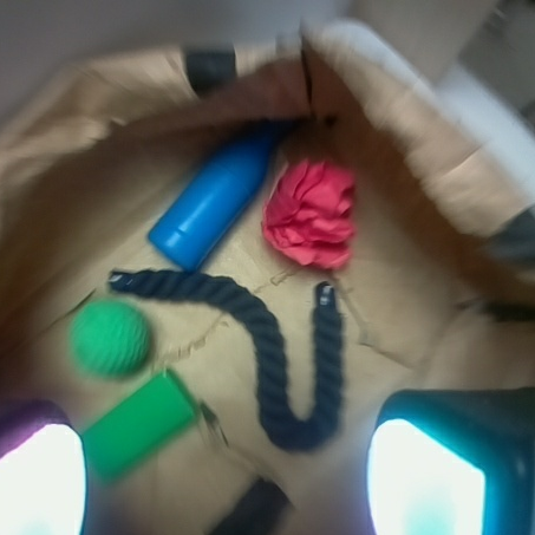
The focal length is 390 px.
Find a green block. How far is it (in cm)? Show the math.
Position in the image: (160, 410)
Edge pixels: (91, 463), (185, 390)
Apparent size = sqrt((185 - 91)**2 + (463 - 390)**2) = 119 px
Actual size ~ 6.2 cm
Distance = focal length * actual size / apparent size = 390 * 6.2 / 119 = 20.3 cm
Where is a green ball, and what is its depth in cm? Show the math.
Position in the image: (110, 335)
Edge pixels: (70, 337), (149, 337)
Apparent size = 149 - 70 = 79 px
Actual size ~ 3.8 cm
Distance = focal length * actual size / apparent size = 390 * 3.8 / 79 = 18.8 cm
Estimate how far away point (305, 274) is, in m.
0.231
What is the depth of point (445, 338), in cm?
21.5
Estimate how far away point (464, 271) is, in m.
0.211
